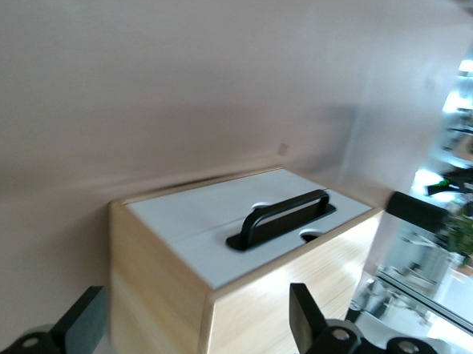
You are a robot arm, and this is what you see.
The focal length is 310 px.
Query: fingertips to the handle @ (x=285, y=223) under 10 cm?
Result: nope
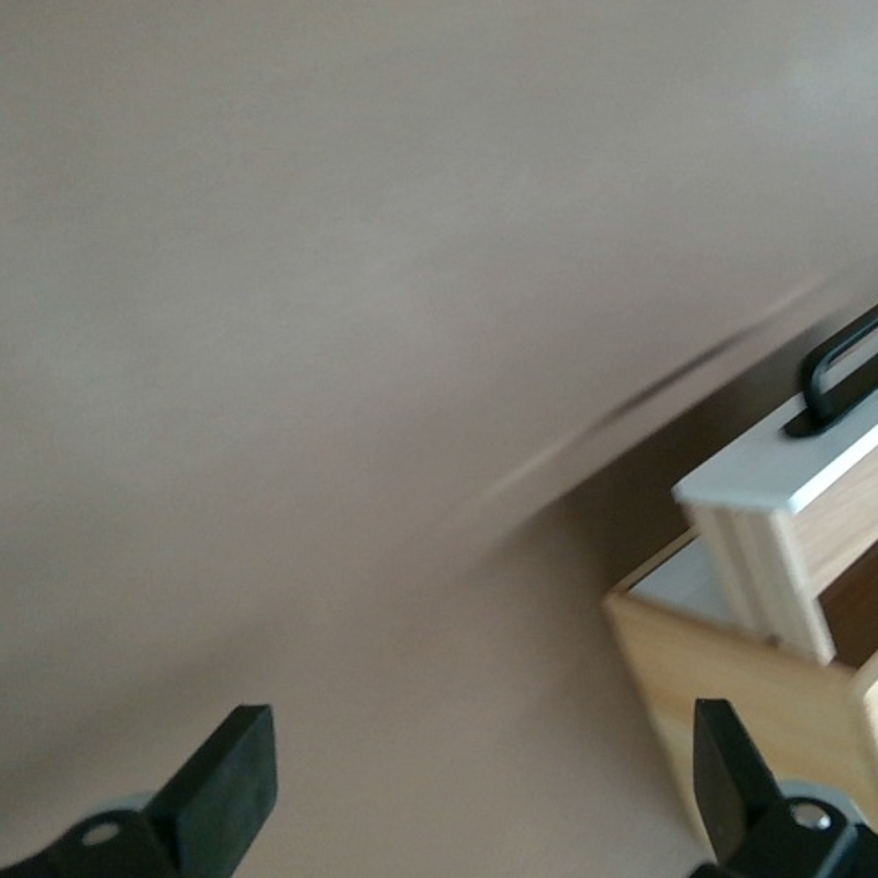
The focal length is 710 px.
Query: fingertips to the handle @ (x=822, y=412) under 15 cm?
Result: nope
